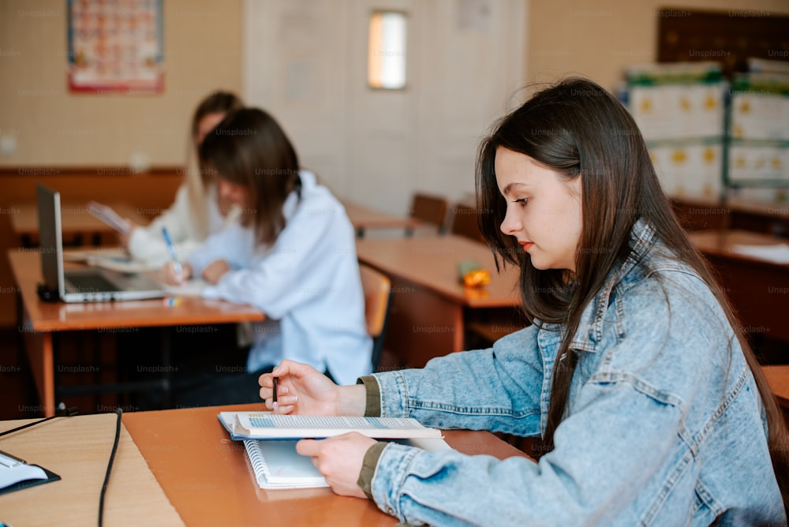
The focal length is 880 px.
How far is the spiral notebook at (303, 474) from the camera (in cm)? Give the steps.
Edges: (246, 449), (450, 448)
Actual span ≈ 26.9 cm
Span in the image = √((450 − 246)² + (449 − 448)²) = 204 px
Depth = focal length × actual span ÷ span in the image = 880 × 26.9 ÷ 204 = 116.0 cm
